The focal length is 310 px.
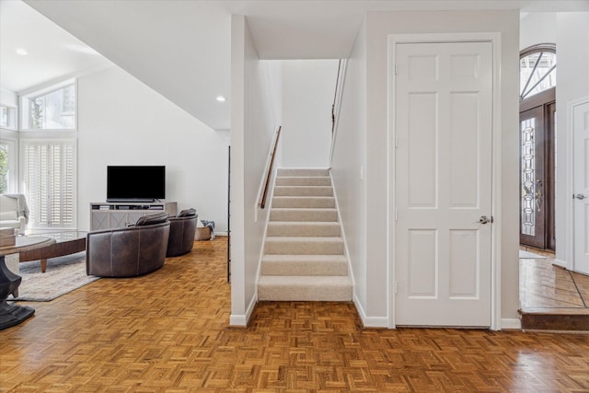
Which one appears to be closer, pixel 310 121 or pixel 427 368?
pixel 427 368

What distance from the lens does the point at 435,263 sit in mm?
2557

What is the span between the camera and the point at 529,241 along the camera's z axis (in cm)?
551

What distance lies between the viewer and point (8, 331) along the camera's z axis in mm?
2512

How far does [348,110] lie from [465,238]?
180 centimetres

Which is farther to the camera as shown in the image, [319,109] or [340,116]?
[319,109]

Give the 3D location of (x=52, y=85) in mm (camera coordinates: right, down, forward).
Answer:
(-6081, -2803, 7855)

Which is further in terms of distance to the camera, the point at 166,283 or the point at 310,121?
the point at 310,121

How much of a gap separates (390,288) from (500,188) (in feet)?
3.93

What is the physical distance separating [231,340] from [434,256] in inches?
68.8

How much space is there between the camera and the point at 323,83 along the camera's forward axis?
6.63 meters

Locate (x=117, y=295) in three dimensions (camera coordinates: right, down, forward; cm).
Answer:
(-192, 108, 339)

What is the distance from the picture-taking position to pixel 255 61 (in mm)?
3270

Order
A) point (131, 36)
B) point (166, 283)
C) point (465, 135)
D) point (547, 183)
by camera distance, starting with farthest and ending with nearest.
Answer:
point (547, 183) > point (166, 283) > point (131, 36) > point (465, 135)

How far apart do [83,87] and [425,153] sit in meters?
8.64

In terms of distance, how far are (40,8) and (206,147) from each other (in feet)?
16.7

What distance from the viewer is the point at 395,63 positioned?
100 inches

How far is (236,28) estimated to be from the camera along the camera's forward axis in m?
2.64

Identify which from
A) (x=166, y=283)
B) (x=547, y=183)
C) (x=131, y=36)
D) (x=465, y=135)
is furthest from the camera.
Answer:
(x=547, y=183)

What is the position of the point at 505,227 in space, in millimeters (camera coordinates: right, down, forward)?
(1709, 253, 2525)

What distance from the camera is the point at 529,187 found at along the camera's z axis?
5520 mm

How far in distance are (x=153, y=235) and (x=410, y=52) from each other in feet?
12.2

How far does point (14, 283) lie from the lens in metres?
2.76
